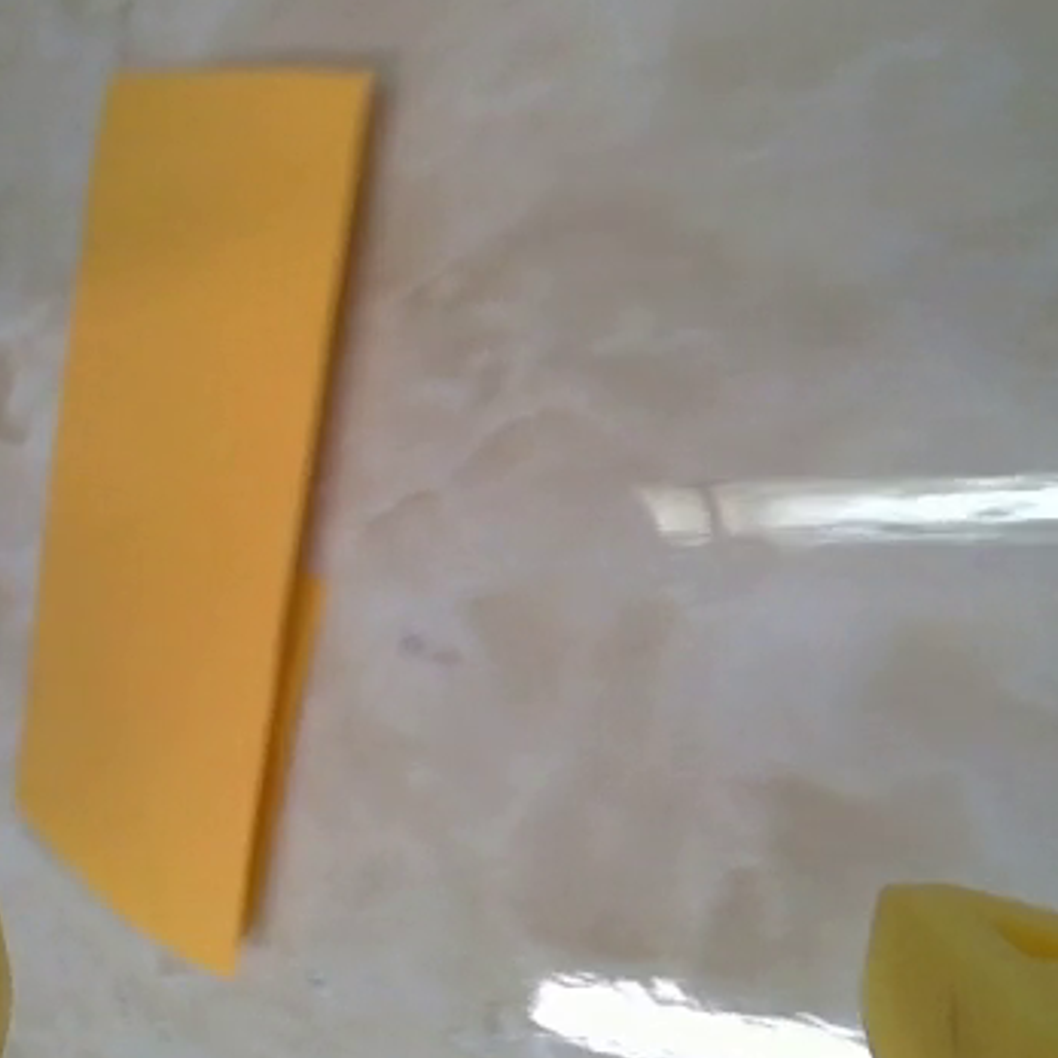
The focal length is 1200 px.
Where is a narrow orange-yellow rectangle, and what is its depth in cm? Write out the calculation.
Location: (224, 178)
Opposite edges: (128, 919), (238, 72)
Span in the image = sqrt((238 - 128)**2 + (919 - 72)**2) = 854 px
Real span ~ 19.6 cm
Depth = focal length * real span / span in the image = 1200 * 19.6 / 854 = 27.5 cm
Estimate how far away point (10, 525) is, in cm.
30.9
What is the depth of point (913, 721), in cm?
17.6
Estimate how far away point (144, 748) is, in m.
0.28
